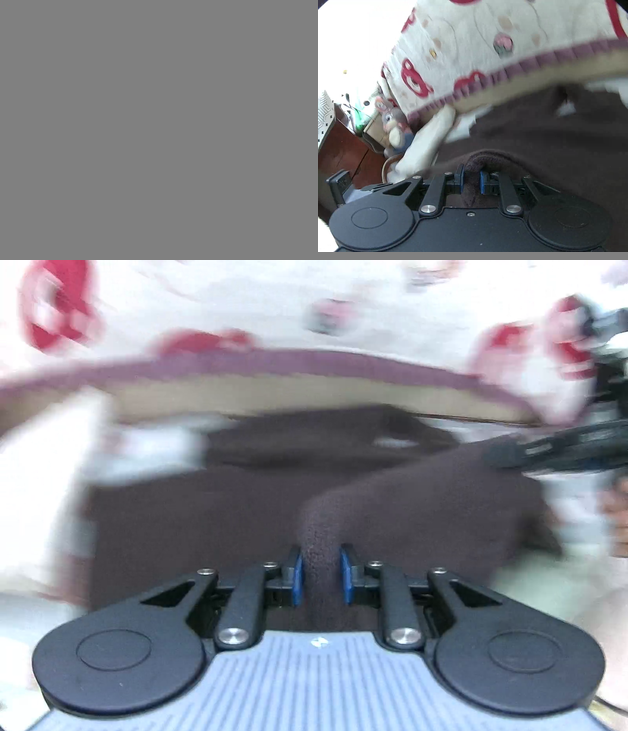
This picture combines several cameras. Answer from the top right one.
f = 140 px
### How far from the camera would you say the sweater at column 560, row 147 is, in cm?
25.8

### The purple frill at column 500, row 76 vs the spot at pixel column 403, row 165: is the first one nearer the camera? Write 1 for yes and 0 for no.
1

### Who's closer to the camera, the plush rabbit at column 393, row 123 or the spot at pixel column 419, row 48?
spot at pixel column 419, row 48

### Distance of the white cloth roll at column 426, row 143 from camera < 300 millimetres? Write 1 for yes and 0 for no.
0

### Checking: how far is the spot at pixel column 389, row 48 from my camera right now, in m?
0.636

